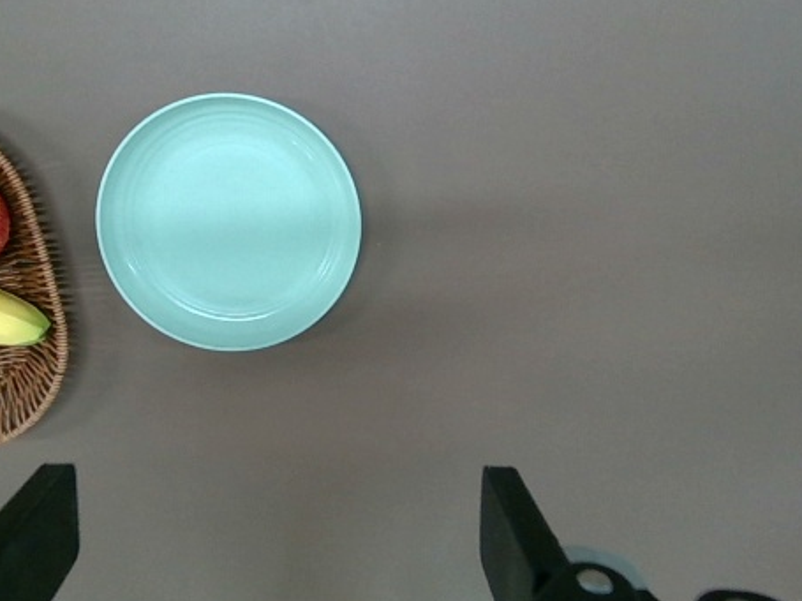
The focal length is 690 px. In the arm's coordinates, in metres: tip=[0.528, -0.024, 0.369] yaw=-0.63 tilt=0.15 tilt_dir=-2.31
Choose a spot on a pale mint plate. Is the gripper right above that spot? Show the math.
Pale mint plate: pixel (226, 210)
Where the gripper would land: (318, 189)
Error right in the picture ≈ -0.071 m
Error up in the picture ≈ -0.016 m
Picture right, in the arm's axes = (cos(yaw), sin(yaw)) = (cos(-0.63), sin(-0.63)) = (0.808, -0.589)
Picture up, in the arm's axes = (-sin(yaw), cos(yaw)) = (0.589, 0.808)
Move = error right · picture right + error up · picture up = -0.071 · (0.808, -0.589) + (-0.016) · (0.589, 0.808) = (-0.067, 0.029) m
Target = tip + move = (0.528, -0.024) + (-0.067, 0.029) = (0.461, 0.005) m
Distance to move = √((-0.067)² + 0.029²) = 0.073 m
Lined up (within 0.02 m)? 0.073 ≥ 0.02, so no
